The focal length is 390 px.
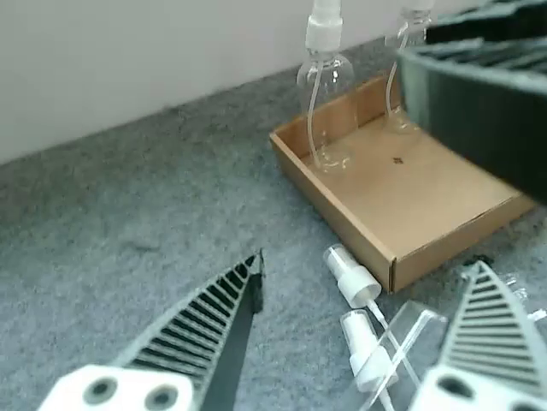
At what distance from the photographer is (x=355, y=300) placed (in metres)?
0.241

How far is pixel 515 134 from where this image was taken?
0.050 metres

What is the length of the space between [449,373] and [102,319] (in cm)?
26.9

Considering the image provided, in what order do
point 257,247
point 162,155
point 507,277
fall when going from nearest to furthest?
point 507,277
point 257,247
point 162,155

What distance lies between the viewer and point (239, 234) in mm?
309

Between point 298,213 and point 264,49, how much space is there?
215 mm

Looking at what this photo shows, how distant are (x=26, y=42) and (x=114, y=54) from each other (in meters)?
0.078

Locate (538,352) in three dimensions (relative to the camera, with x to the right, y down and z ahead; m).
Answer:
(0.052, 0.029, 0.075)

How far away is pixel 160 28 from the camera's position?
1.264 feet

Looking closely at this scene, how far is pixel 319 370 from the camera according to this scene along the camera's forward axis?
0.233 m

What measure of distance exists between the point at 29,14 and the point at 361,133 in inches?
12.58

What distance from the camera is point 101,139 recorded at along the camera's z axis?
1.413ft

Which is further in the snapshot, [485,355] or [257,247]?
[257,247]

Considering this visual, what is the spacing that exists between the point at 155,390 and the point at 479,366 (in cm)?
6.3

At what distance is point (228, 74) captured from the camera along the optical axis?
1.427 ft

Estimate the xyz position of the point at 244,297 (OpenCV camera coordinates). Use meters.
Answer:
(-0.008, 0.028, 0.116)

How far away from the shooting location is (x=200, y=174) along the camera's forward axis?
363 mm

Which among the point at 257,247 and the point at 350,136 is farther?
the point at 350,136

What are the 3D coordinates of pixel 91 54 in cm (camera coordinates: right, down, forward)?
(-18.1, -14.9, 38.6)

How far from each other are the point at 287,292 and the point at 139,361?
18.9 cm

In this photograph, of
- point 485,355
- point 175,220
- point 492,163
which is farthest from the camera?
point 175,220

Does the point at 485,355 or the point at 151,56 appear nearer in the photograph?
the point at 485,355

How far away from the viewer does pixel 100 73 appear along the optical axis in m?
0.400
